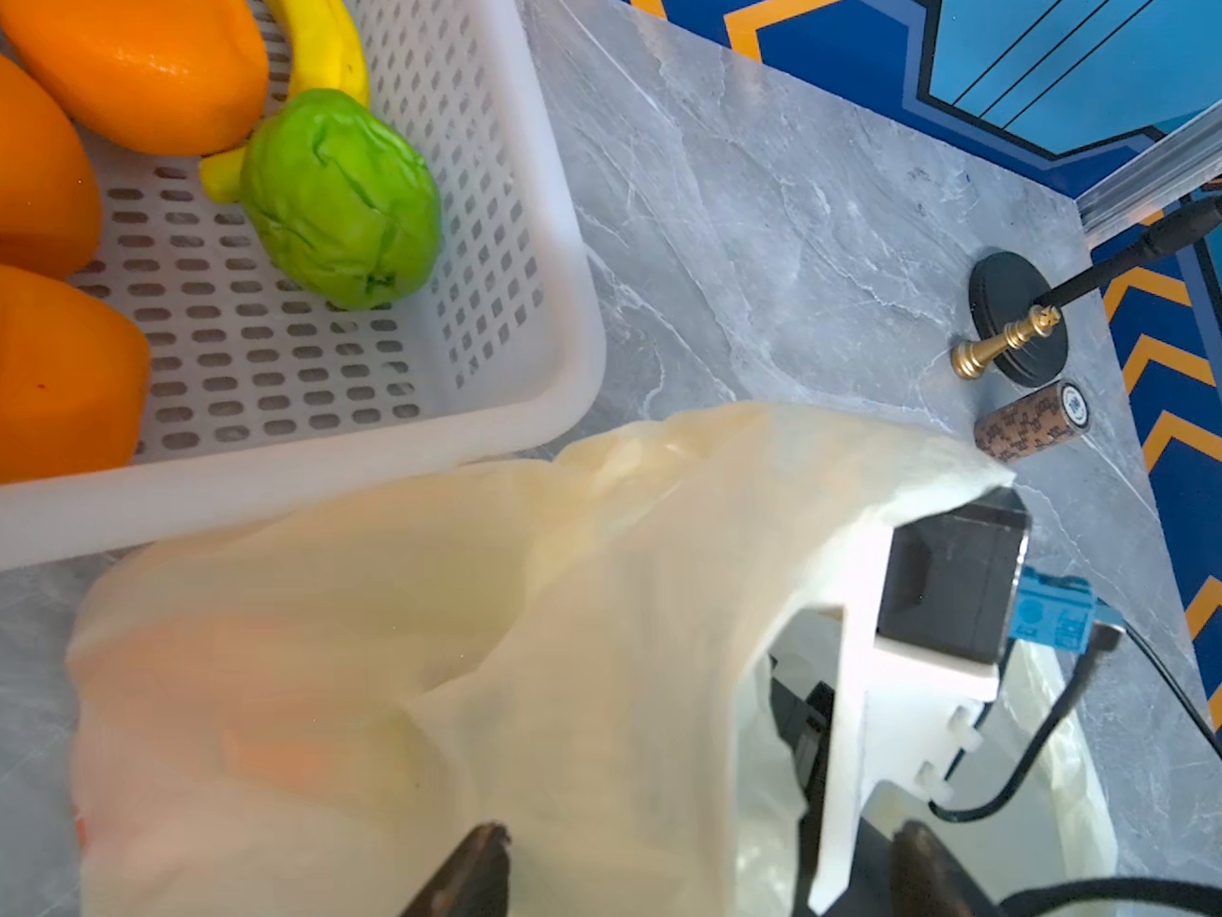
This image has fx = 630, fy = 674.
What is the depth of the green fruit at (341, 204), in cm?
22.8
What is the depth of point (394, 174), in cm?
23.6
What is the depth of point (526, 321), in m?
0.237
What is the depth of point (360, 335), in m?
0.279
